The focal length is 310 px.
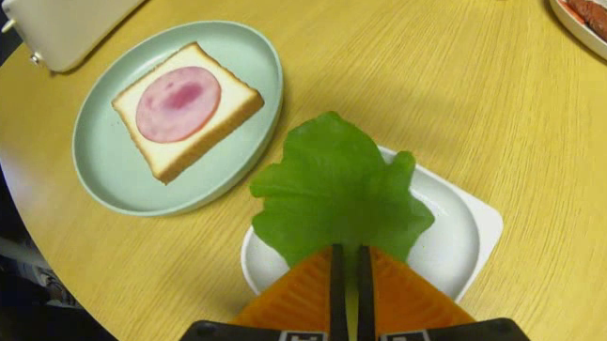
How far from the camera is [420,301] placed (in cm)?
9.9

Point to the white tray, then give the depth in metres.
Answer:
(470, 231), 0.170 metres

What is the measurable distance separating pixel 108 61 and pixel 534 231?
0.485m

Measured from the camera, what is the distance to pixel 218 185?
0.187 meters

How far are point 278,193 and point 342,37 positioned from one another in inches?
7.77

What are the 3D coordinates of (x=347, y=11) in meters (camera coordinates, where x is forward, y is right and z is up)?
(0.291, 0.042, 0.197)

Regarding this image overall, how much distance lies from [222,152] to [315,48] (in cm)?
14.5

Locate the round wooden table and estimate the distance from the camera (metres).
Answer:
(498, 109), 0.217 metres

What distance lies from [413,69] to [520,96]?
104 mm

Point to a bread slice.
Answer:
(216,115)

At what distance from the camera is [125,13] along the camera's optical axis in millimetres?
332

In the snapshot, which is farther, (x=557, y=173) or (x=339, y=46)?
(x=339, y=46)

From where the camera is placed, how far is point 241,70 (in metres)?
0.251

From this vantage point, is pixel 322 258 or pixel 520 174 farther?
pixel 520 174

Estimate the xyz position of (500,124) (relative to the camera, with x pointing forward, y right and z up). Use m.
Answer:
(0.210, 0.158, 0.039)

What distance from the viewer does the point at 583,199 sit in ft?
0.547

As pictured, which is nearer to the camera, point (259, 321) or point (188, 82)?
point (259, 321)

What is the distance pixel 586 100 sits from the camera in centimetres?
19.9

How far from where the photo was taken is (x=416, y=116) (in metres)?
0.227

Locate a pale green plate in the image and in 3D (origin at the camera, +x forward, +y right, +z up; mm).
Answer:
(121, 176), at (224, -151, -11)

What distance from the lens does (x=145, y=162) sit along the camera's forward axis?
0.751 ft
